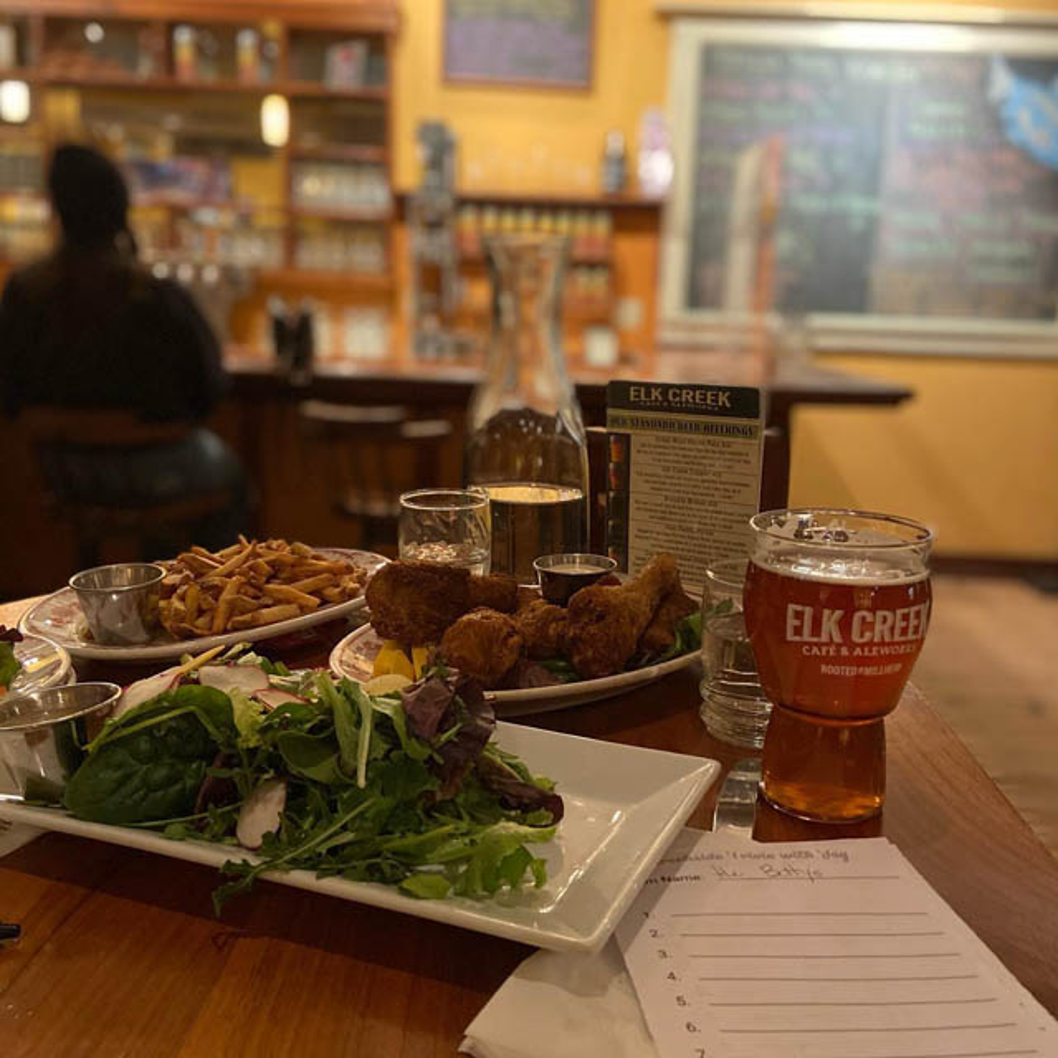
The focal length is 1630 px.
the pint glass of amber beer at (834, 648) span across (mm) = 90
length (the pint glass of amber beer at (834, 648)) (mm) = 166
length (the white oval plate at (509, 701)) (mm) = 221
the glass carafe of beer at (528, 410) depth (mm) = 1246
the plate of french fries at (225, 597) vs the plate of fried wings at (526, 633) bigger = plate of french fries
